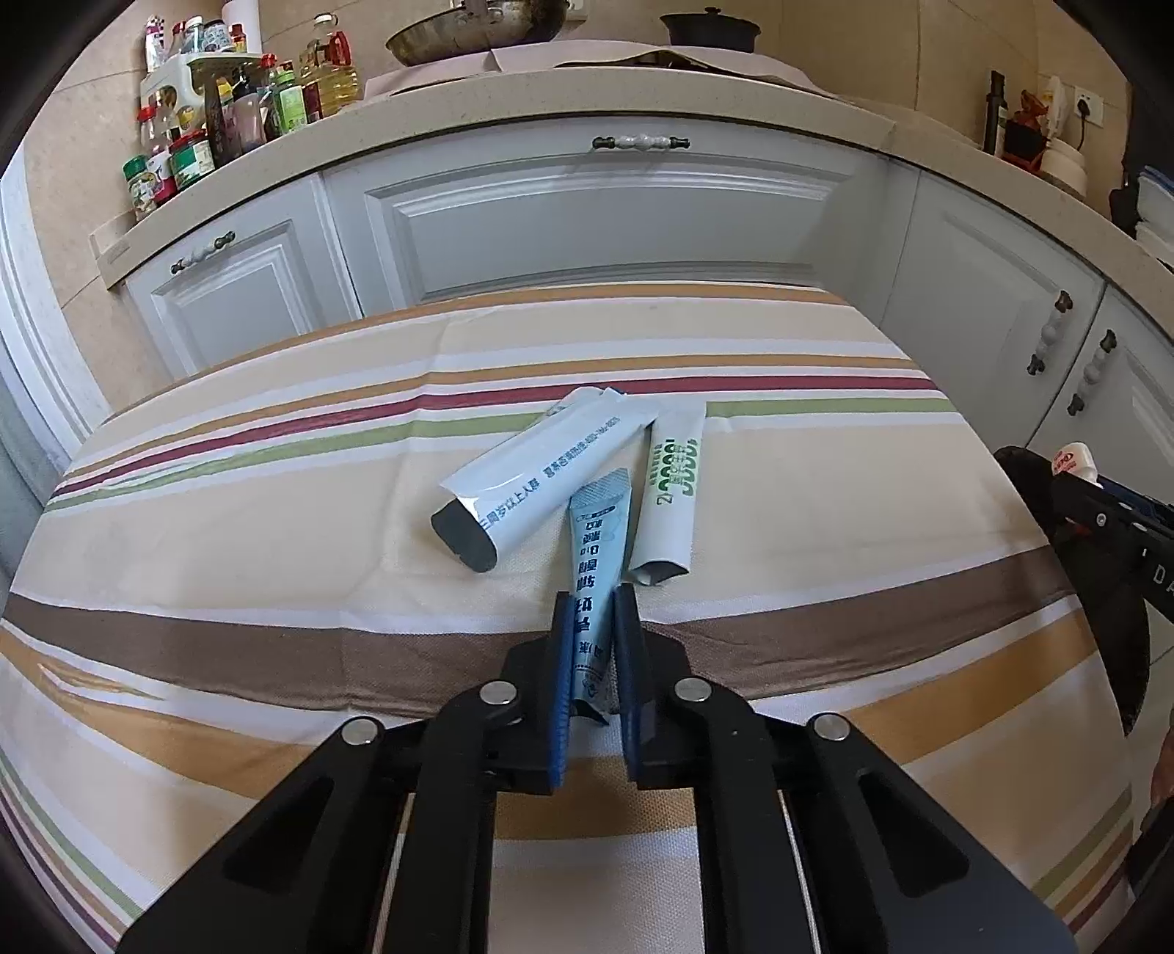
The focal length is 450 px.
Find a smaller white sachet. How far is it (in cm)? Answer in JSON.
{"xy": [672, 500], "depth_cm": 14.6}
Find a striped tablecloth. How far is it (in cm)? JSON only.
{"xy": [257, 529], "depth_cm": 15.8}
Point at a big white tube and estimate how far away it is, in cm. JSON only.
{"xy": [540, 478], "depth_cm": 14.2}
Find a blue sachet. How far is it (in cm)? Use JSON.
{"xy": [596, 566], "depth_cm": 12.7}
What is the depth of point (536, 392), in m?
0.207
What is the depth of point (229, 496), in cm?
17.1
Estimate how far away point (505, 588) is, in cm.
14.0
